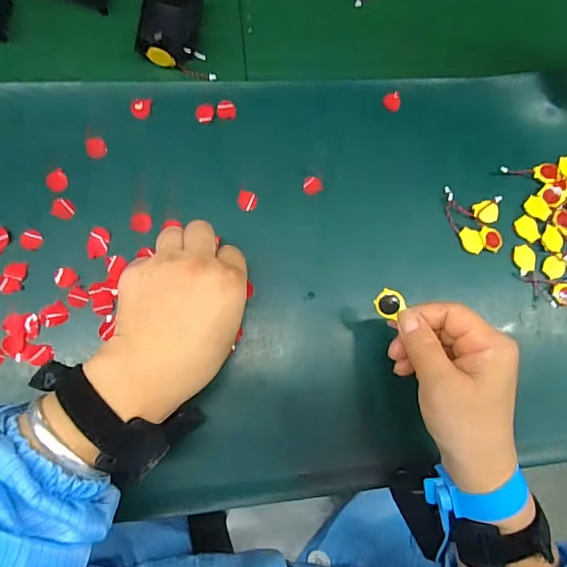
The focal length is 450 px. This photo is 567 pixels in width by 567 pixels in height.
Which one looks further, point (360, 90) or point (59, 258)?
point (360, 90)

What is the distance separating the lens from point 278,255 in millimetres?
388

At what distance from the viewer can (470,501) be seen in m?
0.285

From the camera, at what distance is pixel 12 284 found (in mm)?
367

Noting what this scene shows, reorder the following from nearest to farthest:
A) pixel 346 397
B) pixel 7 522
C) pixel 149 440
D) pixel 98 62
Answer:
pixel 7 522 < pixel 149 440 < pixel 346 397 < pixel 98 62

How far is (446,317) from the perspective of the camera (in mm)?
306

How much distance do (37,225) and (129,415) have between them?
19.9 centimetres

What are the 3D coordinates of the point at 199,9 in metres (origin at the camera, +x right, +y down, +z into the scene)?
(-0.074, -0.244, 0.418)

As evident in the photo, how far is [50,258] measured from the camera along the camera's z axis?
372 mm

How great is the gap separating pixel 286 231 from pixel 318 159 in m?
0.070

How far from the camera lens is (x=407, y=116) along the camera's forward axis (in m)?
0.420

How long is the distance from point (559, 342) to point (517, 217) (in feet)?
0.389

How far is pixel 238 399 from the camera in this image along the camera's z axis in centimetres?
36.5

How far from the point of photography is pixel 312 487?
13.90 inches

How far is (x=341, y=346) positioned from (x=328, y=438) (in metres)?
0.075

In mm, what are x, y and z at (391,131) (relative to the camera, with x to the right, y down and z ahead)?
(100, -138, 414)

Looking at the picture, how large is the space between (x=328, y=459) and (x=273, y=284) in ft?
0.490

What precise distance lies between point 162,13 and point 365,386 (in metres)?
0.364

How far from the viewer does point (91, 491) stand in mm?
262

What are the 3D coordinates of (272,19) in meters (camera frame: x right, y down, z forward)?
(-0.009, -0.258, 0.453)

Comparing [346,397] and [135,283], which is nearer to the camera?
[135,283]

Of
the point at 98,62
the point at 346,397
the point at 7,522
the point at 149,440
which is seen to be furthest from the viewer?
the point at 98,62
